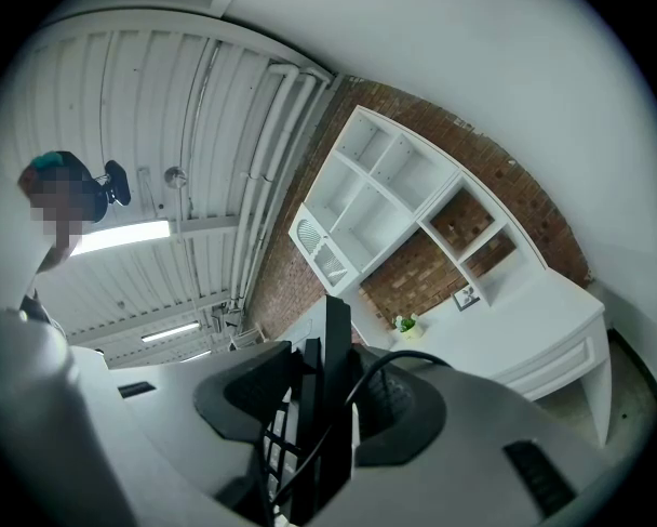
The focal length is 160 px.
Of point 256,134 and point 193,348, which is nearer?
point 256,134

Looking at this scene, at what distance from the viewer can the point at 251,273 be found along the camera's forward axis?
100.33 inches

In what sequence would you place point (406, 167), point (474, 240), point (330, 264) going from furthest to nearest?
point (330, 264), point (406, 167), point (474, 240)

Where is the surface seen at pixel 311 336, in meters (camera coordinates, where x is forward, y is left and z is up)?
(0.108, 0.012, -0.051)

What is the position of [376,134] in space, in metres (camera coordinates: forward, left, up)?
(0.908, -0.322, 0.855)

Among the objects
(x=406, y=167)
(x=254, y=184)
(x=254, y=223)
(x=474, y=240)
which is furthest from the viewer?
(x=254, y=223)

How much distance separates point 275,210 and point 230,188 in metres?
0.577

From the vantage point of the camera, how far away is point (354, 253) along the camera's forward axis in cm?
104.4

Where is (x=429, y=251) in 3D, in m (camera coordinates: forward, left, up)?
(0.929, -0.628, 0.075)

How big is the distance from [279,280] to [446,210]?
2049 millimetres

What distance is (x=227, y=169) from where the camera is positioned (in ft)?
4.637

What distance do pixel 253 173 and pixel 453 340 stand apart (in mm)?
1891

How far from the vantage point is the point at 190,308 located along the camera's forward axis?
8.585 ft

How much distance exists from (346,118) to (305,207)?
830mm

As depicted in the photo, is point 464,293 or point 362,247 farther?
point 362,247

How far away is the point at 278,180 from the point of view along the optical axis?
153.3 centimetres

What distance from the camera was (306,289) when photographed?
1844mm

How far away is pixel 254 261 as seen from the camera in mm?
2332

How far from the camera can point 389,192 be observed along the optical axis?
0.729 meters

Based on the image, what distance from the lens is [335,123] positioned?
1134 millimetres

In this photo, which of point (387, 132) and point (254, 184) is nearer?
point (387, 132)

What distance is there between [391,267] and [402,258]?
0.108 m

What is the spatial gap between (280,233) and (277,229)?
0.082m
